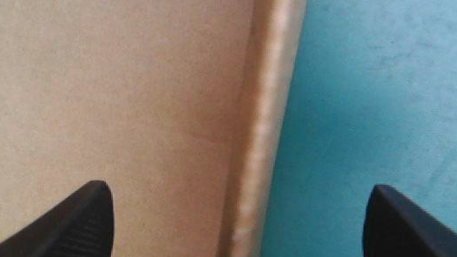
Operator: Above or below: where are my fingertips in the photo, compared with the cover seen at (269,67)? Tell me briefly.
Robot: In the photo, the fingertips are below the cover seen at (269,67).
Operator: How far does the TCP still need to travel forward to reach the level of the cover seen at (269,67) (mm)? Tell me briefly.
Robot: 64 mm.
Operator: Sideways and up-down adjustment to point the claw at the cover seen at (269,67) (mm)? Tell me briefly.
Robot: Move the gripper 12 mm to the right and 24 mm up.
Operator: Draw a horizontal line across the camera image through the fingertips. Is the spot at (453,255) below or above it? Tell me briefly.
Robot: The spot at (453,255) appears below the fingertips in the camera image.
